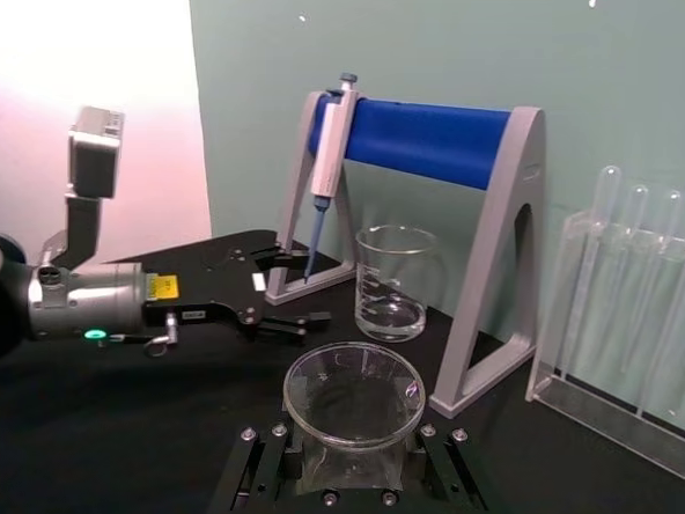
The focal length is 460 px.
### What's the distance to the spot at <383, 255> from the camera position? Round it.
Estimated at 49 cm.

### From where this photo was taken, how far away is the spot at <552, 93>? Round it.
43 cm, roughly.

### How far away from the viewer does the spot at <557, 228> sit? Round it.
Somewhere near 46 cm.

### Of the two, the spot at <400, 258> and the spot at <88, 491>, which is closest to the camera?
The spot at <88, 491> is closer.

### The spot at <154, 108> and the spot at <302, 103>: which is further from the camera?
The spot at <154, 108> sits farther back.

### What is the true 3D distance from the spot at <552, 93> to the spot at <154, 108>? Round it.
The distance is about 81 cm.

### Between the spot at <383, 255> and the spot at <302, 103>, what's the distance? Round it.
Approximately 35 cm.

